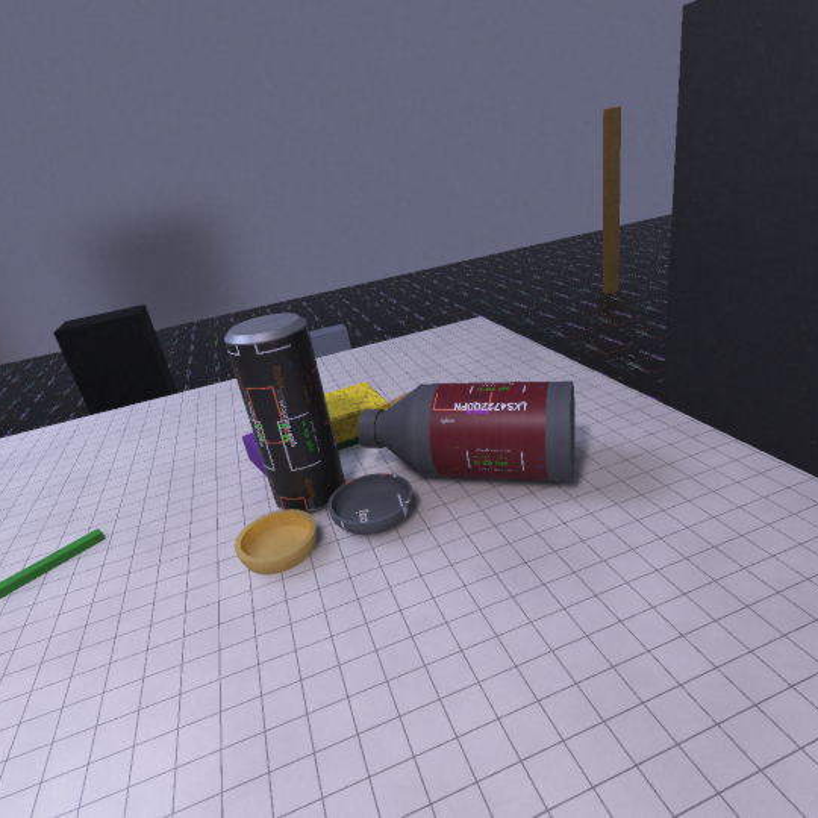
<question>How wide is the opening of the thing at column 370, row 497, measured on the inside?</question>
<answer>5.3 cm.</answer>
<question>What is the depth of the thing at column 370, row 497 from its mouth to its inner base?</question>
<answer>1.1 cm.</answer>
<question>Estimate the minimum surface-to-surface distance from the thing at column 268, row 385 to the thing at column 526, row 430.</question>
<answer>1.8 cm.</answer>
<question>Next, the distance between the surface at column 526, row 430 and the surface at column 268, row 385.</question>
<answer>16.4 cm.</answer>
